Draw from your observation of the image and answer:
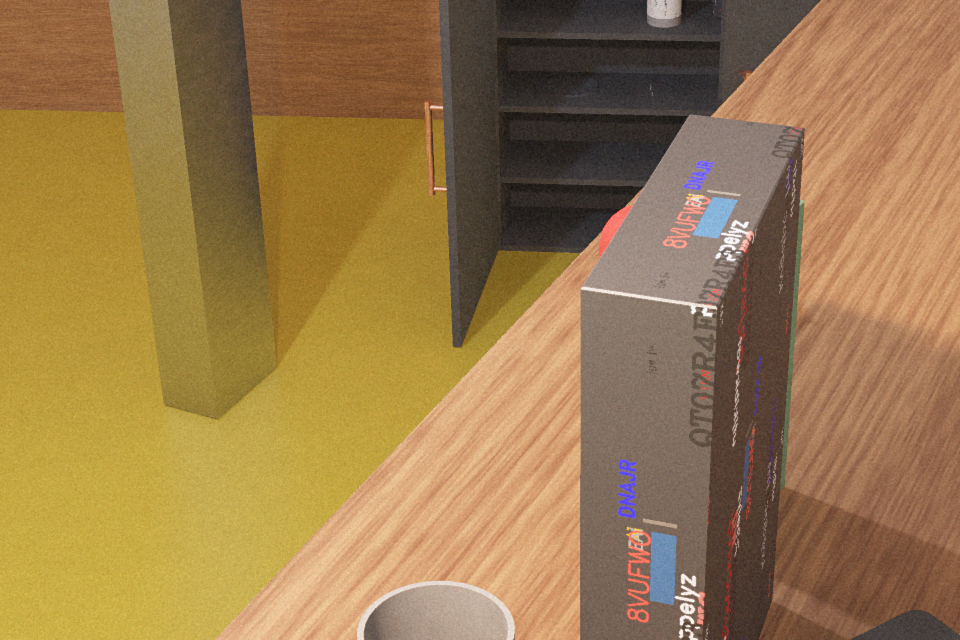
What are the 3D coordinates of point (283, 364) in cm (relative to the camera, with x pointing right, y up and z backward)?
(-31.7, -7.2, -291.9)

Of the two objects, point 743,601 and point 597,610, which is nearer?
point 597,610

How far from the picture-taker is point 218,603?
239.7 cm

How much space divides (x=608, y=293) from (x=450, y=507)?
393 mm

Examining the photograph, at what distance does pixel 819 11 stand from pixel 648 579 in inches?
44.37

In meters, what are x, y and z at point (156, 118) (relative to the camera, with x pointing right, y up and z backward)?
(-0.456, 0.284, -2.546)

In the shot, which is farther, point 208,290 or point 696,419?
point 208,290

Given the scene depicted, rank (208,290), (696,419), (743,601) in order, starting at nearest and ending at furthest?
(696,419) < (743,601) < (208,290)

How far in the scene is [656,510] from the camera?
78.5cm

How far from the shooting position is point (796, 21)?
2.85m

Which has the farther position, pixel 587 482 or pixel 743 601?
pixel 743 601

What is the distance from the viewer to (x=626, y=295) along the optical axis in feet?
2.42

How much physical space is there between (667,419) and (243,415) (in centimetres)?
208.2

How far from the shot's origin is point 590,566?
813mm

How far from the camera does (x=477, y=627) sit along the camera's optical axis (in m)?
0.89

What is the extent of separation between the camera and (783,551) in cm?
105.8

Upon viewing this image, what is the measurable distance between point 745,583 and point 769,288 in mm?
162

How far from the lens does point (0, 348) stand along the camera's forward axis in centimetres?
298.7

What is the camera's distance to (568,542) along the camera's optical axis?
42.17 inches

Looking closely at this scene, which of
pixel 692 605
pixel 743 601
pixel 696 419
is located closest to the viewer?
pixel 696 419

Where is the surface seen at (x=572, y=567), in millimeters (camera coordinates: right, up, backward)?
(54, -144, -1050)

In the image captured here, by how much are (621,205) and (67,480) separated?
1192 mm

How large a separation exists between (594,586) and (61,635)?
1669 millimetres
